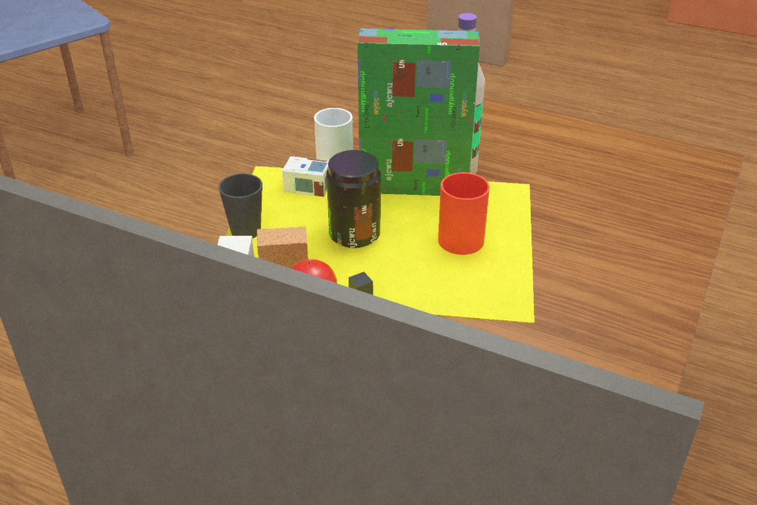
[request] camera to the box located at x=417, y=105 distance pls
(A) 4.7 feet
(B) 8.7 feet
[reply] A
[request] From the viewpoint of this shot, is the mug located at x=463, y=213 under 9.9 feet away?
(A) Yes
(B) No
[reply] A
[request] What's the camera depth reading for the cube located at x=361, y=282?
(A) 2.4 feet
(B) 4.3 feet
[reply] B
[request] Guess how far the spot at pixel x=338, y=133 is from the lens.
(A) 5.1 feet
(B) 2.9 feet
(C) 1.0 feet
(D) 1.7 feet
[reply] A
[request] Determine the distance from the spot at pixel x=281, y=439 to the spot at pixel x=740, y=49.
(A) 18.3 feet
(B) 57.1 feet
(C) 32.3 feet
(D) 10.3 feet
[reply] D
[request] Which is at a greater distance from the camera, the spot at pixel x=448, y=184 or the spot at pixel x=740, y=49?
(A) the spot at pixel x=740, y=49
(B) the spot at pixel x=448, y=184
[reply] A
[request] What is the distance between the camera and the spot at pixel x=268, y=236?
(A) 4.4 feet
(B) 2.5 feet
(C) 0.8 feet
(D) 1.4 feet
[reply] A
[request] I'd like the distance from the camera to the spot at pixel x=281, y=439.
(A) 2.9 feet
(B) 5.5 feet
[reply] A
